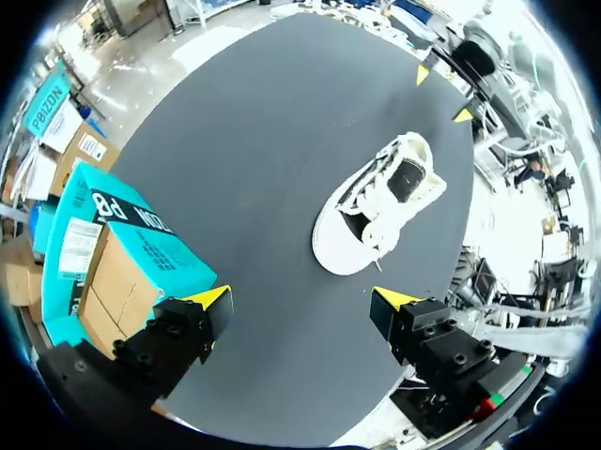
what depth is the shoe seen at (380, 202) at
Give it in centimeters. It's 21 centimeters away.
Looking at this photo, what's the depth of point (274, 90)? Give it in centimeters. Roughly 32 centimeters.
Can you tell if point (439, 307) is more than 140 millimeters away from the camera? No.
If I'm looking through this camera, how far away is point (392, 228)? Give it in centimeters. Around 21 centimeters.
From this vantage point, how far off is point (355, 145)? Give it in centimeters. 31 centimeters or so.
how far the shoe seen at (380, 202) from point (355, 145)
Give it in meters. 0.14 meters
